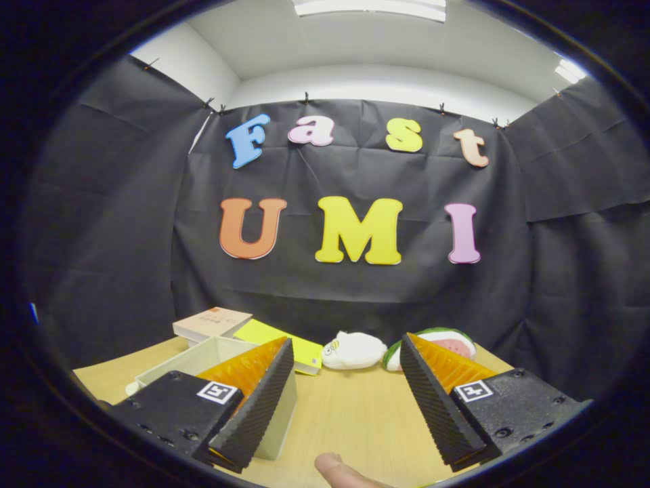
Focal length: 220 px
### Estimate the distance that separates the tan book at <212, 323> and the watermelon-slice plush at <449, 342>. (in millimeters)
680 millimeters.

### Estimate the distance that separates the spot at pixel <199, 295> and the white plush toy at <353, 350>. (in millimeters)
694 millimeters.

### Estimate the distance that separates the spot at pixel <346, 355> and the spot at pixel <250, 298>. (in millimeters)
475 millimeters.

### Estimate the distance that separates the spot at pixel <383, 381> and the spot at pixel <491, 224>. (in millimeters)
865 millimeters.

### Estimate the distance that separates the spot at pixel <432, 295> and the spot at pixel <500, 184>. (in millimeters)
707 millimeters.

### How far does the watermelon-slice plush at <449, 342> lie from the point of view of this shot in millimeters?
479 millimeters.

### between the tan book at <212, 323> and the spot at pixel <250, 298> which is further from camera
The spot at pixel <250, 298>.

